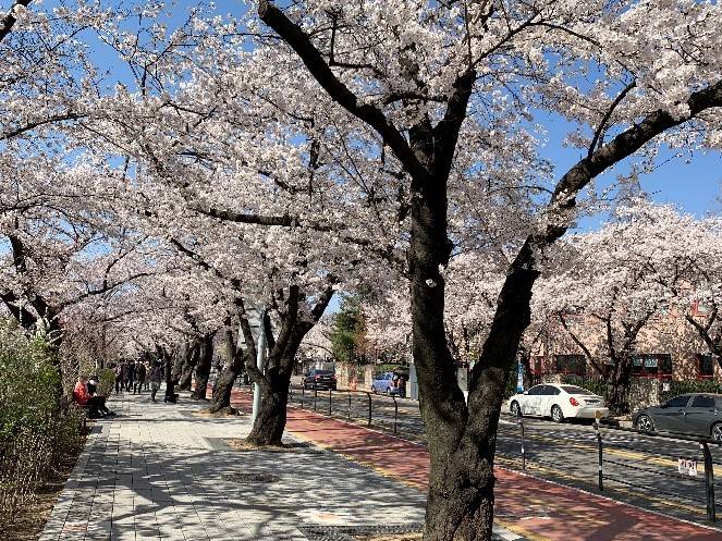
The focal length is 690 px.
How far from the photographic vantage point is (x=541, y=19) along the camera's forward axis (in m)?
6.54

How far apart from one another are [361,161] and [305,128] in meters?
1.27

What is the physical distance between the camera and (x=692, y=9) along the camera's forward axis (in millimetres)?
6769

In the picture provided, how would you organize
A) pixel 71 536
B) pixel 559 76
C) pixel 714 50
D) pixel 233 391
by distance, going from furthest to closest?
pixel 233 391
pixel 559 76
pixel 71 536
pixel 714 50

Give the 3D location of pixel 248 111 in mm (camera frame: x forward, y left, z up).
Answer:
(11681, 1913, 2713)

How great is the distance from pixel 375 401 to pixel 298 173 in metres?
27.1

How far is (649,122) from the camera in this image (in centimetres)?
671

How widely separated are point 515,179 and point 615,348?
2625 centimetres

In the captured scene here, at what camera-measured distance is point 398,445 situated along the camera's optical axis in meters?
17.2

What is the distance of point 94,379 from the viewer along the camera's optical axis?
932 inches

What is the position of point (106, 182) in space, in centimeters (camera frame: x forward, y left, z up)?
(1236, 459, 159)

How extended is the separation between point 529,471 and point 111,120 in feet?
32.9

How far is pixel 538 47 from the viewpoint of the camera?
736 centimetres

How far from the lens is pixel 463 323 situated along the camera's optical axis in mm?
38759

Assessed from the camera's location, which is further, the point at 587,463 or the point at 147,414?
the point at 147,414

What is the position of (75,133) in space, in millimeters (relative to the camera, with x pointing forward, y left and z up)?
(9959, 4147, 1995)

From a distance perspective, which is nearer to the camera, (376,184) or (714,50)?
(714,50)

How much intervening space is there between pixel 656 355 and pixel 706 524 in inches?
1273

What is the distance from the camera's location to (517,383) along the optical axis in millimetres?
40491

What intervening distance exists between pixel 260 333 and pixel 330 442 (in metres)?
3.30

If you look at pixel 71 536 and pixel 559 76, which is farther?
pixel 559 76

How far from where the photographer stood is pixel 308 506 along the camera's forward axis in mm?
9448

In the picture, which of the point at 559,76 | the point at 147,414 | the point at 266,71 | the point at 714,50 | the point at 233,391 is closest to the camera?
the point at 714,50
